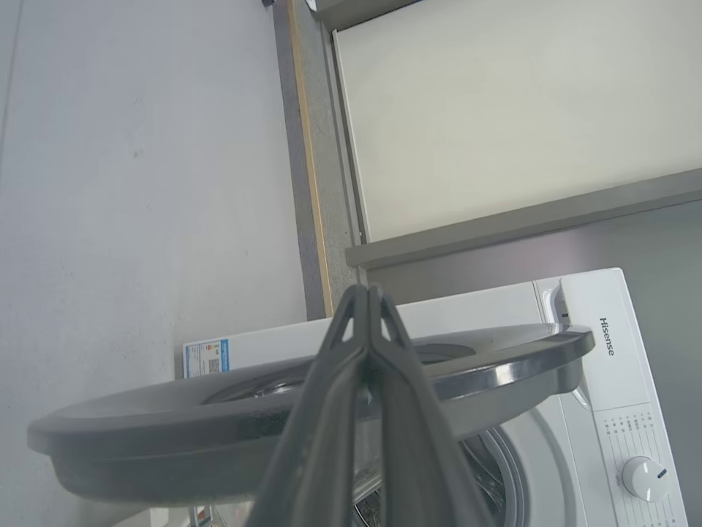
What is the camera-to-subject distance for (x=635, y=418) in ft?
1.55

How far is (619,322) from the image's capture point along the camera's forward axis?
1.668 feet

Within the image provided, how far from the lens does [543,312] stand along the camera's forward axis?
52.4 cm

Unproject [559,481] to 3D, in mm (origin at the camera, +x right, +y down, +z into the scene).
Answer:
(294, 308, 483)

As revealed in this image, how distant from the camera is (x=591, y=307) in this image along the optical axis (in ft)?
1.68

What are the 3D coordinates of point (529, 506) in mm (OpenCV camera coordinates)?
(255, 351, 495)

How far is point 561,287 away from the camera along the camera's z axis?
0.53 metres

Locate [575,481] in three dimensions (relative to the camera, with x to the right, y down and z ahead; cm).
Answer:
(31.5, 30.8, 47.7)

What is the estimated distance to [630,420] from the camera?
1.551 feet

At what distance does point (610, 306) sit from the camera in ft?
1.68

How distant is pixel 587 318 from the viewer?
50.6cm

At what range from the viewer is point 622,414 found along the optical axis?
1.561 feet
